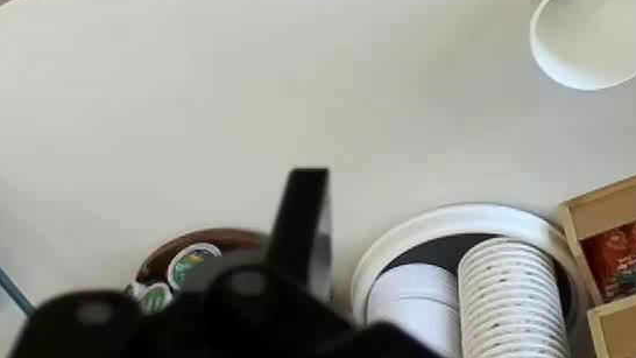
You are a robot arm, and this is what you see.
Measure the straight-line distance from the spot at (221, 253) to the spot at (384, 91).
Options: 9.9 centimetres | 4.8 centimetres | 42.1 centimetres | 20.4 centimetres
20.4 centimetres

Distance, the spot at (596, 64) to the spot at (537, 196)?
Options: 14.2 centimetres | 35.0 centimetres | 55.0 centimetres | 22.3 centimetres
22.3 centimetres

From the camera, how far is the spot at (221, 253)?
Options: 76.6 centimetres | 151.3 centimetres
76.6 centimetres

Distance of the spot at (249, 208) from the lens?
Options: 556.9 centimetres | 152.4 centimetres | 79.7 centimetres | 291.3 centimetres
79.7 centimetres

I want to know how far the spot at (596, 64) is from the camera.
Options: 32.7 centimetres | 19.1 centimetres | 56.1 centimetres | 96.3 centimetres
56.1 centimetres

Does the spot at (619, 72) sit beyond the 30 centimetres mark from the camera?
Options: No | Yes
Yes

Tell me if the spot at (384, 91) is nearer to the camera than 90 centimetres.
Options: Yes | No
Yes

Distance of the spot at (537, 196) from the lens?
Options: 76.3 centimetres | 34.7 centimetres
76.3 centimetres

